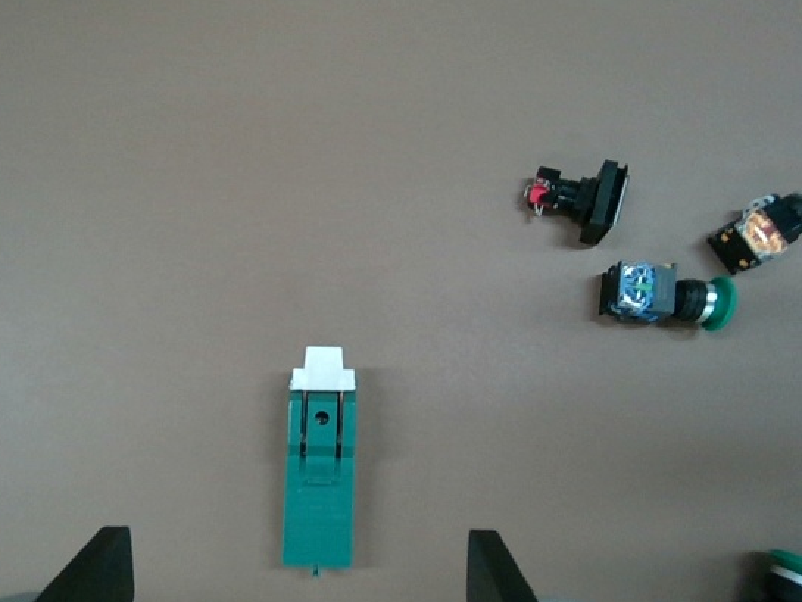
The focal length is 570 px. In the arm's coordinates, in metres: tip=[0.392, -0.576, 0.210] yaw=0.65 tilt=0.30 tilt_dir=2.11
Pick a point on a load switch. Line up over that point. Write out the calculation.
Load switch: at (321, 473)
Going straight down, the gripper lands at: (310, 511)
Gap right in the picture ≈ 0.007 m
Gap up in the picture ≈ 0.022 m
Picture right, in the arm's axes = (cos(yaw), sin(yaw)) = (cos(0.65), sin(0.65)) = (0.796, 0.605)
Picture up, in the arm's axes = (-sin(yaw), cos(yaw)) = (-0.605, 0.796)
Move = gap right * picture right + gap up * picture up = 0.007 * (0.796, 0.605) + 0.022 * (-0.605, 0.796) = (-0.008, 0.022) m
Target = tip + move = (0.392, -0.576) + (-0.008, 0.022) = (0.384, -0.554) m
Length of the move = sqrt((-0.008)^2 + 0.022^2) = 0.023 m
Lined up before moving (within 0.02 m)? 0.023 >= 0.02, so no
